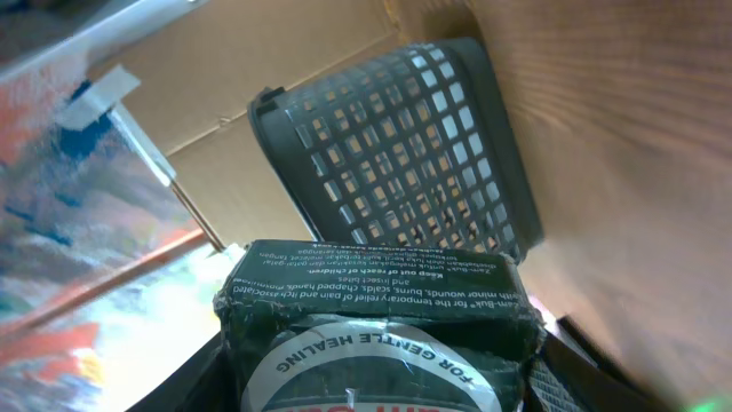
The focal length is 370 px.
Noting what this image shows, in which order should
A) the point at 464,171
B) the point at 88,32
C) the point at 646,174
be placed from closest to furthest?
the point at 646,174 < the point at 464,171 < the point at 88,32

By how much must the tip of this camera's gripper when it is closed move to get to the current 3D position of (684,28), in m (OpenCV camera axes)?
(0.172, -0.129, 0.101)

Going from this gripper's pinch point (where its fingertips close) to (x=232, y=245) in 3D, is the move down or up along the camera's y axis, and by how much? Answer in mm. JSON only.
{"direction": "down", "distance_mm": 64}

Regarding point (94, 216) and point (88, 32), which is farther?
point (94, 216)

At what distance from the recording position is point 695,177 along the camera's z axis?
0.235 meters

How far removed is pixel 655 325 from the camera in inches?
14.45

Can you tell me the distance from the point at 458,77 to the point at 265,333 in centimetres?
41.8

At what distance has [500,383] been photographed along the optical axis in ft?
0.223

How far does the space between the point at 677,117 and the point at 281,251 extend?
26.4cm

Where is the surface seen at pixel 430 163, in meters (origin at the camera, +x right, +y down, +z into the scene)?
(0.083, -0.050, 0.453)

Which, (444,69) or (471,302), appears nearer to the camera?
(471,302)

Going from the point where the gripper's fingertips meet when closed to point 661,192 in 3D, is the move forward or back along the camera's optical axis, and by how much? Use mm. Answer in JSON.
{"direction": "forward", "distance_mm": 176}

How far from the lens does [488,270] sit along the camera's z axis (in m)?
0.076

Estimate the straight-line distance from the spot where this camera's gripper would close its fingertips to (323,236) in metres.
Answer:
0.355

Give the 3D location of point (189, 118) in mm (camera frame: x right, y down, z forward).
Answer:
(-363, -180, 774)

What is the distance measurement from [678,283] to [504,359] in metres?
0.332

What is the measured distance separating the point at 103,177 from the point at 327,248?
91.3 cm

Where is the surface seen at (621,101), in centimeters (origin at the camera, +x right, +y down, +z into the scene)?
(18.6, -7.4, 26.4)

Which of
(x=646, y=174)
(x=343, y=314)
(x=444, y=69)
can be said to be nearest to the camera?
(x=343, y=314)

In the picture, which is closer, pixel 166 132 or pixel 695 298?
pixel 695 298

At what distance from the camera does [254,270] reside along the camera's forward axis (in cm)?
7.6

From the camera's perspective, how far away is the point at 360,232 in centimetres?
46.5

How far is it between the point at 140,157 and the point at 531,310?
89.7cm

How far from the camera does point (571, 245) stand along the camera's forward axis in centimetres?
47.0

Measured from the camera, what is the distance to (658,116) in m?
0.239

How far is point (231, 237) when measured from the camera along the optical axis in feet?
2.909

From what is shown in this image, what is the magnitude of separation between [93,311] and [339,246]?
1.101 meters
